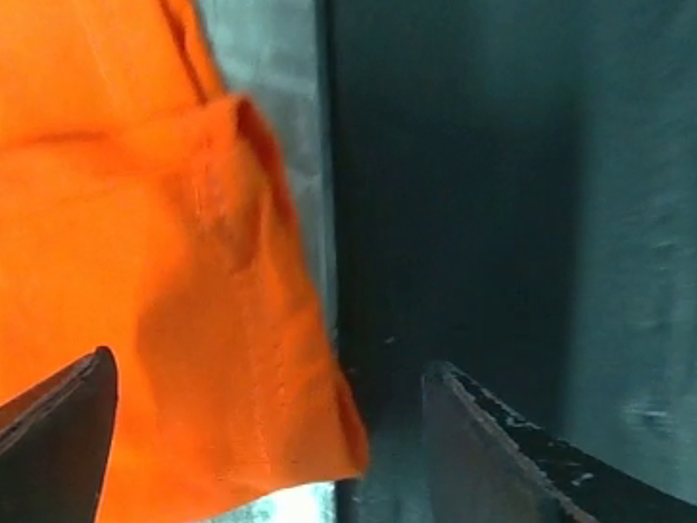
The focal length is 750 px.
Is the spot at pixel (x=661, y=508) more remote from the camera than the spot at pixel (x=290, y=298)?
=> No.
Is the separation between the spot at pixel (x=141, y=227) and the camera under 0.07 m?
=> No.
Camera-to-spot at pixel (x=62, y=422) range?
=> I'd say 0.114 m.
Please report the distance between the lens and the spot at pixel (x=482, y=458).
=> Maybe 0.103 m.
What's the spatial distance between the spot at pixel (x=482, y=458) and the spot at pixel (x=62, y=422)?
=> Straight line: 0.064 m.
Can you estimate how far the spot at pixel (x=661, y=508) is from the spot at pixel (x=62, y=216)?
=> That's roughly 0.129 m.
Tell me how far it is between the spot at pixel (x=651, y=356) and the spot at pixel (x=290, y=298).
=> 0.070 m
